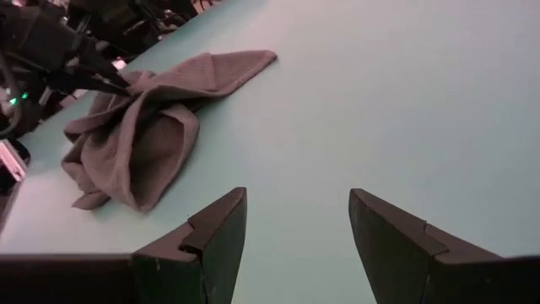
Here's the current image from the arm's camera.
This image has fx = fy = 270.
Compute the depth of the towel at (143,127) in camera coordinates. Answer in a sentence.
Looking through the camera, the towel at (143,127) is about 0.360 meters away.
left/right distance from the fingertips to the towel at (143,127)
Answer in a sentence.
The lateral shift required before the jaws line up with the towel at (143,127) is 0.179 meters left.
